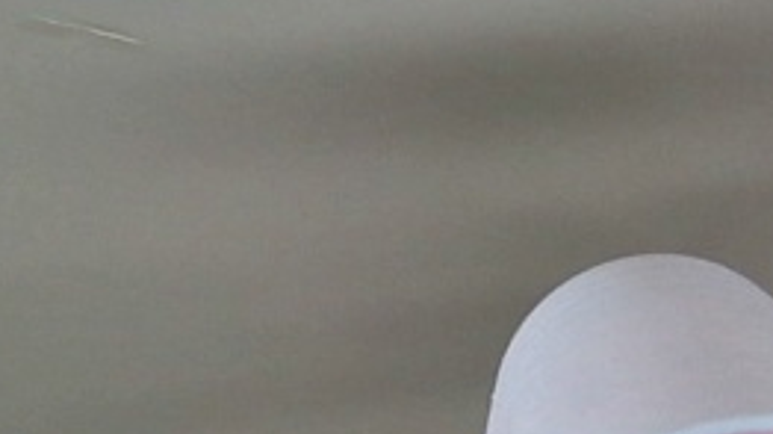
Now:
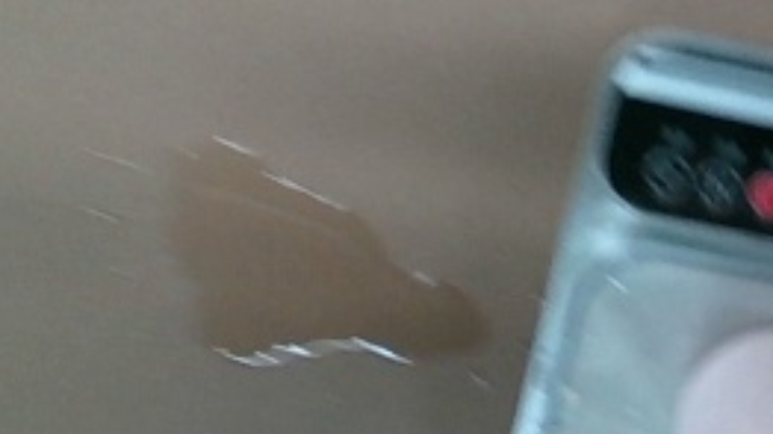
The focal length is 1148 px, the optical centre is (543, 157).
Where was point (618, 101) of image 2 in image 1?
out of view
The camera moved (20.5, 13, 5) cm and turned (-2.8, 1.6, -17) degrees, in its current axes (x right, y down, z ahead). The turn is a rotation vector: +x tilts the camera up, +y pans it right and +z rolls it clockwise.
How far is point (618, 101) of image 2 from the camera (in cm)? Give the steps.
Match in image 1: out of view, so can't triangulate
Depth by eye ≈ 31.1 cm
